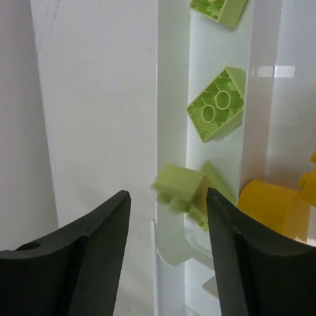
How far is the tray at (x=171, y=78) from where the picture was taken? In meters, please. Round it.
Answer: approx. 0.21 meters
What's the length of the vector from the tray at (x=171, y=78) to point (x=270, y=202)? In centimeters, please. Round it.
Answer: approx. 12 centimeters
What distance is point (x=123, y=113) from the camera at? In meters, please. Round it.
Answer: approx. 0.32 meters
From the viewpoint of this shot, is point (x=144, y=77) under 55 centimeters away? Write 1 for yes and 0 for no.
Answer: 1
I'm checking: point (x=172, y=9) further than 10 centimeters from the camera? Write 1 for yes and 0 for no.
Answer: 1
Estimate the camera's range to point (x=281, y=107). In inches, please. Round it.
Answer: approx. 7 inches
